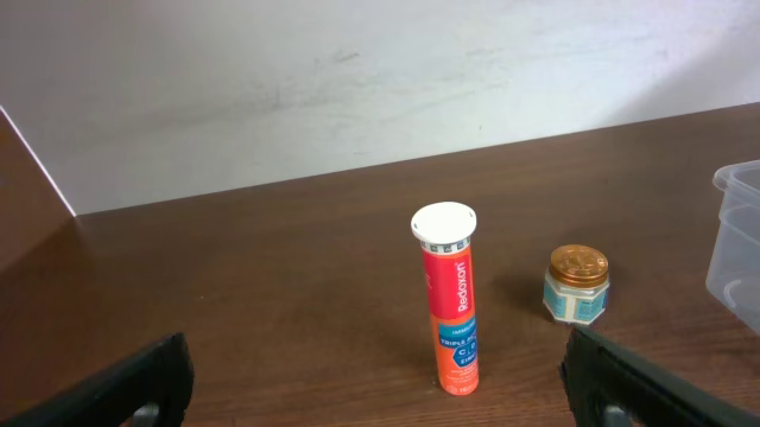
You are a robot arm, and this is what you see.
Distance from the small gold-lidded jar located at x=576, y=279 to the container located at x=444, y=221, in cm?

about 13.5cm

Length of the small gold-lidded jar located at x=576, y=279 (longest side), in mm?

about 58mm

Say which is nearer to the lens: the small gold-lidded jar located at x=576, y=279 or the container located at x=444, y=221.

the container

